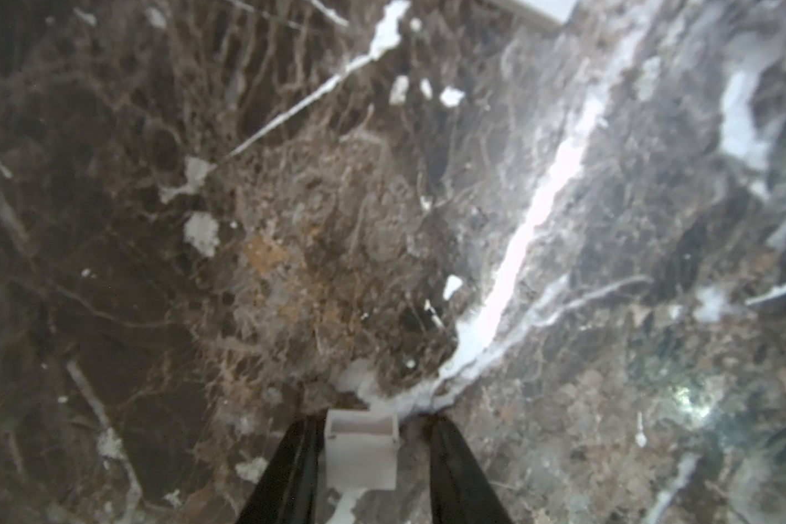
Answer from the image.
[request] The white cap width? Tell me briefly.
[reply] The physical width of the white cap comes out to 1.9 centimetres.
